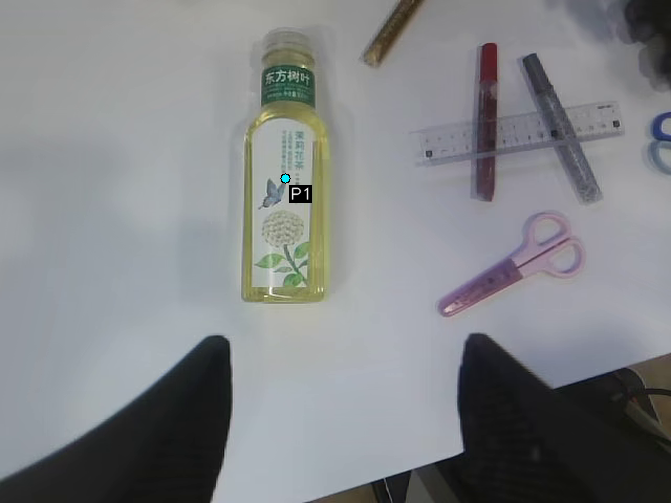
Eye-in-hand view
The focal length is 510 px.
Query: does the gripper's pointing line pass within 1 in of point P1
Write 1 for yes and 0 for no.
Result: 0
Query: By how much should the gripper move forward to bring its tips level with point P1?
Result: 9.6 in
